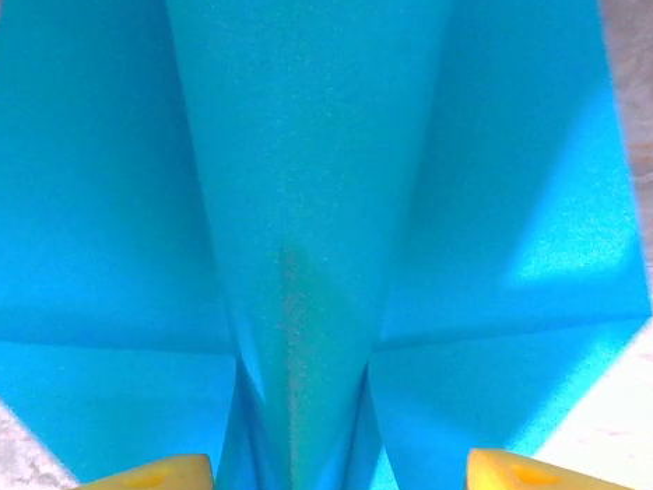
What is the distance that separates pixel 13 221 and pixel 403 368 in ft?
0.230

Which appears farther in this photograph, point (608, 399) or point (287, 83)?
point (608, 399)

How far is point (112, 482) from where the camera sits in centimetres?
7.8

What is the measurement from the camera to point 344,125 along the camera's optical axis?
79 millimetres

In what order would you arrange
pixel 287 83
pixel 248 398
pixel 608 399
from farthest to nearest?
pixel 608 399, pixel 248 398, pixel 287 83

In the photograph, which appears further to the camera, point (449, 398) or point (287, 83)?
point (449, 398)

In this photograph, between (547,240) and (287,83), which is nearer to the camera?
(287,83)

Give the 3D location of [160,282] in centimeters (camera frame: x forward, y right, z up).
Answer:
(9.5, -2.9, -0.6)

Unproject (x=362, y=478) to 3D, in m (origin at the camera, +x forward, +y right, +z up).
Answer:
(0.100, 0.007, -0.043)

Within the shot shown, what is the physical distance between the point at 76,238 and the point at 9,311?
0.053 ft

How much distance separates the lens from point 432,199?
0.314 ft

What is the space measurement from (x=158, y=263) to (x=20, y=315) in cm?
2.4

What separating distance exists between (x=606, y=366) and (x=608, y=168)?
3.6 cm

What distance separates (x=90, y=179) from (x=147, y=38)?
0.080ft

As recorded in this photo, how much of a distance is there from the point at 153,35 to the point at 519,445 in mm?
94

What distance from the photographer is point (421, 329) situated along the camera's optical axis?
0.098 metres

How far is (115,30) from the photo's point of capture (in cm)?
8.8

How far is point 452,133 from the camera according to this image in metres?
0.095

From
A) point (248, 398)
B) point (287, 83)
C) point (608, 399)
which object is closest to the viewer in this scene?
point (287, 83)

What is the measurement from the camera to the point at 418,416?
0.097 metres

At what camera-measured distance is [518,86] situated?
9.5 centimetres

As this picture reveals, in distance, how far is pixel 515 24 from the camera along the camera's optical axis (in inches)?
3.70

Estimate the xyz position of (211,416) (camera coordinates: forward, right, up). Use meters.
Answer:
(0.096, -0.020, -0.031)
